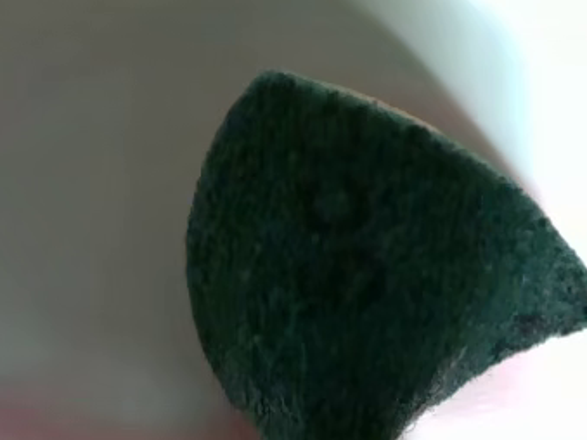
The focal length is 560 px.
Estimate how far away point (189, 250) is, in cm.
8.2
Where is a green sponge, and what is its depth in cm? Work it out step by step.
Pixel: (387, 272)
Edges: (221, 126), (438, 400)
Size in pixels = √((438 − 221)² + (400 − 126)²) = 350 px
Physical size ≈ 5.0 cm
Distance = focal length × physical size / size in pixels = 560 × 5.0 / 350 = 8.0 cm
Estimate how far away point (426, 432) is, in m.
0.111
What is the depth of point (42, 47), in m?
0.083
